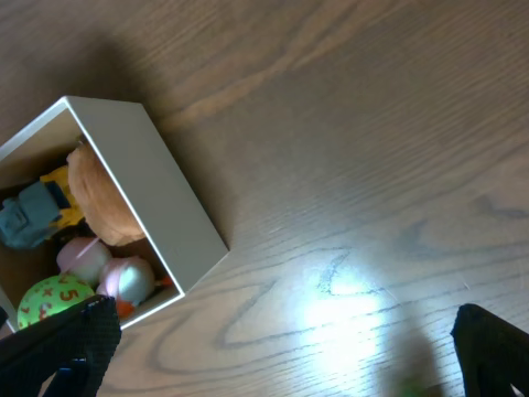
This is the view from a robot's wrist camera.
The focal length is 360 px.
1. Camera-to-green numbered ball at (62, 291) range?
~33.7 cm
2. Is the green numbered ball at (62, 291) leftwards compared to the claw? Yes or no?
yes
